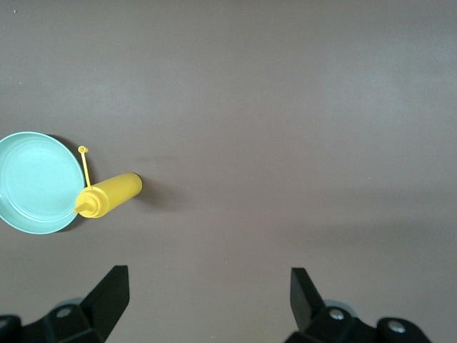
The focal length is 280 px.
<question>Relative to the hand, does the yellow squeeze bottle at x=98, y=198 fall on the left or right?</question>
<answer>Left</answer>
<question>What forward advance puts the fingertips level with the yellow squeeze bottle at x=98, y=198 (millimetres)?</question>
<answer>229 mm</answer>
